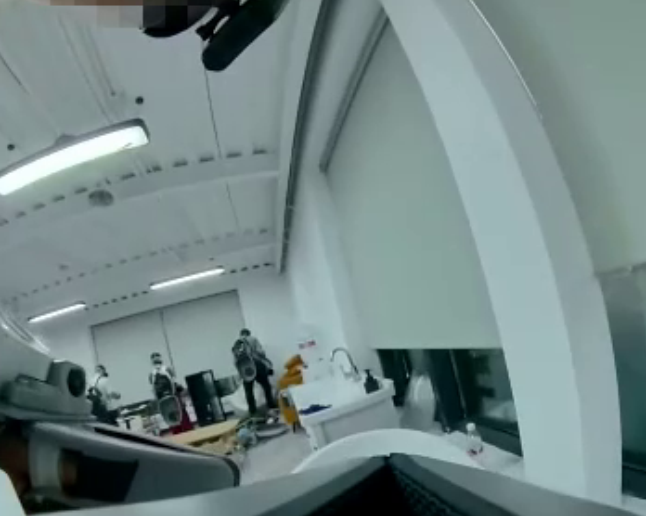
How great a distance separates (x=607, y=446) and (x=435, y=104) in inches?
42.31

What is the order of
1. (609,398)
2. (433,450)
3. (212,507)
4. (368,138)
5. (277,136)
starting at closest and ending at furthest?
(212,507)
(609,398)
(433,450)
(368,138)
(277,136)

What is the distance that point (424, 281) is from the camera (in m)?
1.228

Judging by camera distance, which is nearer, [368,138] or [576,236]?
[576,236]

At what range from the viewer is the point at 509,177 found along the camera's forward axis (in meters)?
0.552

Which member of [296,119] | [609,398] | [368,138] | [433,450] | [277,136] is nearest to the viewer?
[609,398]

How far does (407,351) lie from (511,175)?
5.697ft

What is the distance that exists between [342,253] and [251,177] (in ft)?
3.916

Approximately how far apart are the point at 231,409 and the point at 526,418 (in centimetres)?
627.9

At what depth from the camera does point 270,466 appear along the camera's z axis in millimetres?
2515

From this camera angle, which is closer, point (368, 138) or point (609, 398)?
point (609, 398)

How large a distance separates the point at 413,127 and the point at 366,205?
0.666 m

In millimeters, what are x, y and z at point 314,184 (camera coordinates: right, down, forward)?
(-82, -653, 2570)

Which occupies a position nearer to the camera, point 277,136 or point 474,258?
point 474,258

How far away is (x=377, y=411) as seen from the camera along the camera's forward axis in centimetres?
131.2

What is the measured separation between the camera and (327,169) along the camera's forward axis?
251.6 centimetres

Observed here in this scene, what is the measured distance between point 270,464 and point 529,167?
3351 millimetres

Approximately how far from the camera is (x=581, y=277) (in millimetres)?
472

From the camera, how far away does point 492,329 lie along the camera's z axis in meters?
0.809

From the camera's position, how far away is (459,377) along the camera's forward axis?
133.2 centimetres

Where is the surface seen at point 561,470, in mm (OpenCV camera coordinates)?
(558, 494, 387)

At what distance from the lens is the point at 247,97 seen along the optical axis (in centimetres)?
205.1

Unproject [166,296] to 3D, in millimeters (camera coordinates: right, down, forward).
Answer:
(-3263, 670, 5665)
